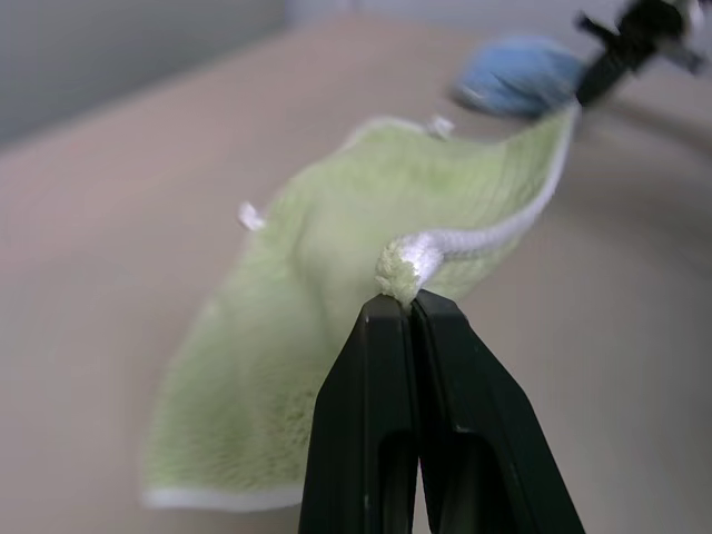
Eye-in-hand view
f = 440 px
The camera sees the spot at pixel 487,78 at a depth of 49.1 centimeters.
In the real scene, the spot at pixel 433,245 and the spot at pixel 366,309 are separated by 3.5 centimeters, point to point.
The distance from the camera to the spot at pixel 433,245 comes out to 11.0 centimeters.
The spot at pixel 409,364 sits 6.8 centimeters from the camera.
